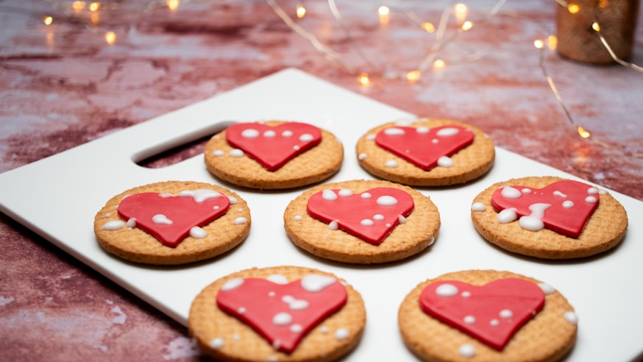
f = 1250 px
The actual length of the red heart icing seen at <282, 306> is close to 5 cm.
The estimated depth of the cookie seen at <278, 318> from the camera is 49 cm.
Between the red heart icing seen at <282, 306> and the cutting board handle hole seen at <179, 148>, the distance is 19 cm.
